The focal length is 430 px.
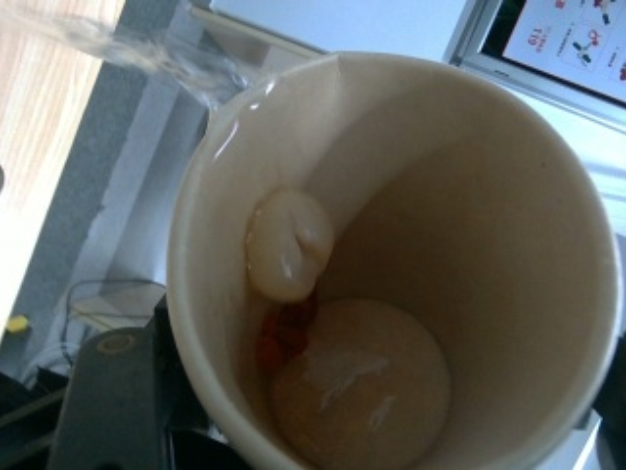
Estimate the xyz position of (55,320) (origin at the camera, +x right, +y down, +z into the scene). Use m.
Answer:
(-0.928, 0.308, 1.560)

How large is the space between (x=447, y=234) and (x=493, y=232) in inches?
0.93

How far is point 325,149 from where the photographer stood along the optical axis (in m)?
0.11

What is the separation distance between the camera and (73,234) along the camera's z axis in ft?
4.74

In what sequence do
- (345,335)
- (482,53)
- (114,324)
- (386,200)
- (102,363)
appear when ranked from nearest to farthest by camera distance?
(102,363)
(386,200)
(345,335)
(482,53)
(114,324)

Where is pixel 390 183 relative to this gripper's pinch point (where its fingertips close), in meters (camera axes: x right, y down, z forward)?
(0.011, -0.022, 0.015)

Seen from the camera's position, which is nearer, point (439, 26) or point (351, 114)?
point (351, 114)

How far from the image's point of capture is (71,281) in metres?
1.54

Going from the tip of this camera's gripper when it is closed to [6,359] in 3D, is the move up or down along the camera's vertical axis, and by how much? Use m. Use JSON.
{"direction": "down", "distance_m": 0.400}

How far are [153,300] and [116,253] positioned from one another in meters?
0.32

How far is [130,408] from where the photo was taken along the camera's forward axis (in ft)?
0.19

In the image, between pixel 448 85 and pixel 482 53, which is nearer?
pixel 448 85

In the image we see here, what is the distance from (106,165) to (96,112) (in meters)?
0.20

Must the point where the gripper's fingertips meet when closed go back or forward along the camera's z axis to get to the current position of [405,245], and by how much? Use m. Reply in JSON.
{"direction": "forward", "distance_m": 0.034}

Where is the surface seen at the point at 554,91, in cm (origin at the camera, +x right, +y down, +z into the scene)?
(76.2, -45.3, 130.5)

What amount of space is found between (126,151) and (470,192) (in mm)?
1593

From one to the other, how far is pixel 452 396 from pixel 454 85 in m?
0.10

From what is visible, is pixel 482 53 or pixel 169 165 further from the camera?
pixel 169 165

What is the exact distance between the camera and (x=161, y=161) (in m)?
1.75

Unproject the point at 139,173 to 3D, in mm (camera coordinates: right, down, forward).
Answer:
(-658, -235, 1641)

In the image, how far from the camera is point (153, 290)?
2051 mm

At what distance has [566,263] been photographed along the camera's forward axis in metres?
0.08

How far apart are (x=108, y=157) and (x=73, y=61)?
1151 millimetres

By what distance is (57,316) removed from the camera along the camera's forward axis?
1.56 meters

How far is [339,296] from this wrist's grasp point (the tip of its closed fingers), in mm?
57

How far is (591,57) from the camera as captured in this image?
126.3cm

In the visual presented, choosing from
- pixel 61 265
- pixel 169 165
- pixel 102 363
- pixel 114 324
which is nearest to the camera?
pixel 102 363
